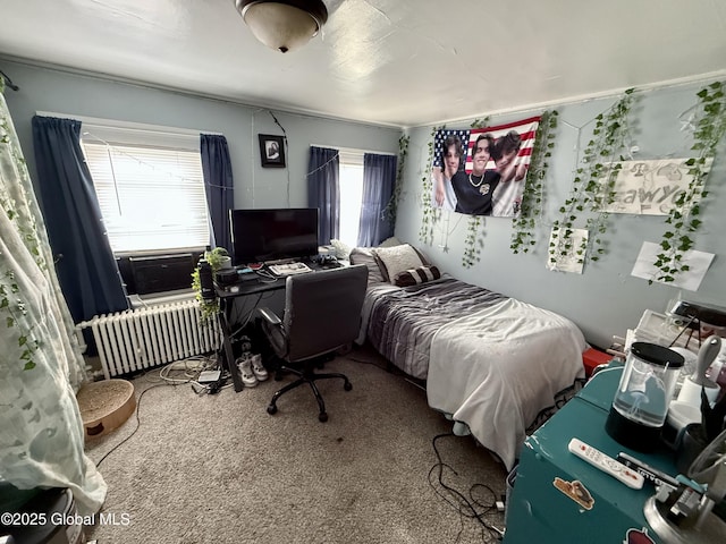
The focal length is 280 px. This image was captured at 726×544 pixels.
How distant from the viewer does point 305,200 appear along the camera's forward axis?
120 inches

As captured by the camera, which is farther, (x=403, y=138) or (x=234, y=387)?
(x=403, y=138)

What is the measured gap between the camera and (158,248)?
240cm

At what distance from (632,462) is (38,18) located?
2.78m

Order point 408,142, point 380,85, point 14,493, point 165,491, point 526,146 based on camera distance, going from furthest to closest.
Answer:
1. point 408,142
2. point 526,146
3. point 380,85
4. point 165,491
5. point 14,493

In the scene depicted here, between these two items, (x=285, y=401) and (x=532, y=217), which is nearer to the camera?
(x=285, y=401)

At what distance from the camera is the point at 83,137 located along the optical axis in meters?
2.00

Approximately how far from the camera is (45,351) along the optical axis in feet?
3.80

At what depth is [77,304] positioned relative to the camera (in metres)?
2.13

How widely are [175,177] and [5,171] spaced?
1003 millimetres

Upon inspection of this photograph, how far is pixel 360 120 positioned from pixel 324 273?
2225 mm

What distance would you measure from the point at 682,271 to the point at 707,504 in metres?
1.90

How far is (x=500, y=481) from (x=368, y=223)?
2.75 metres

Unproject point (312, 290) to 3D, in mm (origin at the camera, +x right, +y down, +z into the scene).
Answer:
(-298, 111, 1673)

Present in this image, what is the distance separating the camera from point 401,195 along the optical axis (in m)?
3.69

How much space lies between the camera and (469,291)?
9.25 feet

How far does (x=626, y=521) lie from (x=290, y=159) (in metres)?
3.09

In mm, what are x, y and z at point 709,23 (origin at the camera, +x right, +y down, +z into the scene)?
(1408, -1011, 1150)

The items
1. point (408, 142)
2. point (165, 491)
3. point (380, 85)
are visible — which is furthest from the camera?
point (408, 142)

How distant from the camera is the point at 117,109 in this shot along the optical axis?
2049 millimetres

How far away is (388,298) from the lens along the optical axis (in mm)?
2562

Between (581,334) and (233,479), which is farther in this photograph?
(581,334)

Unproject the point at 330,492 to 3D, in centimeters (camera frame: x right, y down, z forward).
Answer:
(-17, 116, 149)
